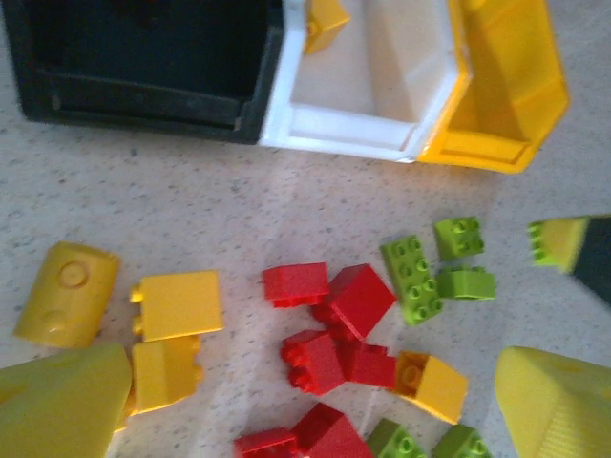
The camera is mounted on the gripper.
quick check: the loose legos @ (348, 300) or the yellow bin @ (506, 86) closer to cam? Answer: Should be the loose legos.
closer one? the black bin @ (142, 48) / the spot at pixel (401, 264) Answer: The closer one is the black bin @ (142, 48).
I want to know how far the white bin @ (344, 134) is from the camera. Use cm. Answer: It's about 24.4 centimetres away.
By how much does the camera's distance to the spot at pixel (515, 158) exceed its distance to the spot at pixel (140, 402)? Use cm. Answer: I'd say 14.5 centimetres.
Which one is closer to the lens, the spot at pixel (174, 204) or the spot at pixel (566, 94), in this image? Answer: The spot at pixel (174, 204) is nearer the lens.
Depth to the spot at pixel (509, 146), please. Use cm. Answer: 30.4 centimetres or so.
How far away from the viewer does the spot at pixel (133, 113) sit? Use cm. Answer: That's 19.4 centimetres.
